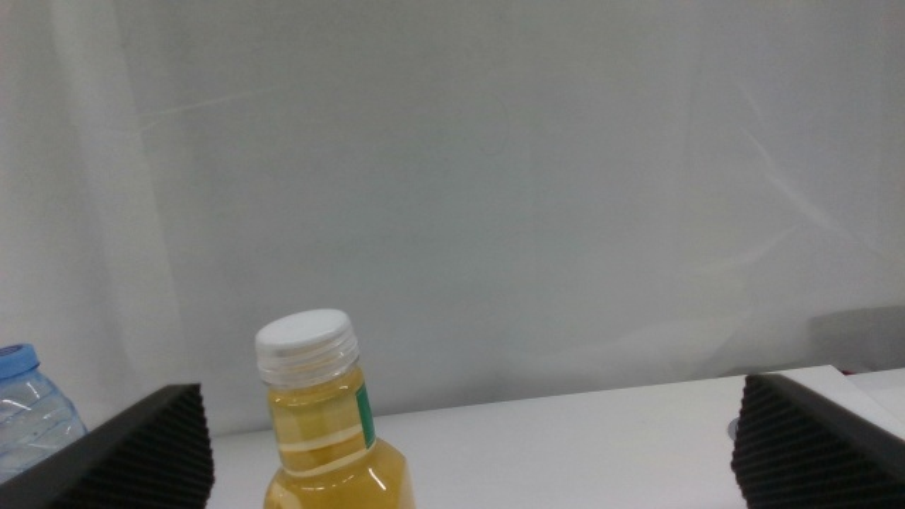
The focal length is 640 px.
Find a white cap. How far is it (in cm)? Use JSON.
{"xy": [306, 345], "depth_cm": 23.8}
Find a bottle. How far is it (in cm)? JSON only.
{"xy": [344, 471], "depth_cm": 24.8}
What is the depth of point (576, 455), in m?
0.497
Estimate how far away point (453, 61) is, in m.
0.517
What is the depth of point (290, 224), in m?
0.557
